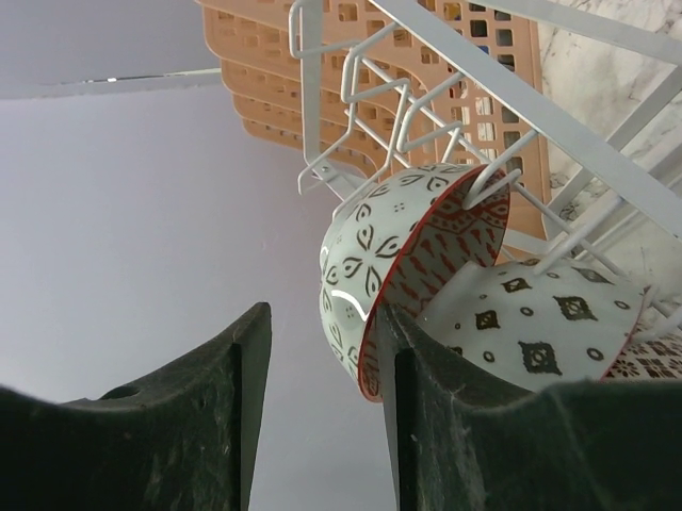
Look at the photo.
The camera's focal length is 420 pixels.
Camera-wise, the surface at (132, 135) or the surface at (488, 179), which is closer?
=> the surface at (488, 179)
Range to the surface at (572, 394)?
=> 34 mm
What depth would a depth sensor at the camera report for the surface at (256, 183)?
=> 630 mm
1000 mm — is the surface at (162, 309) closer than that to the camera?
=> yes
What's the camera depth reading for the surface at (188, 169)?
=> 622 mm
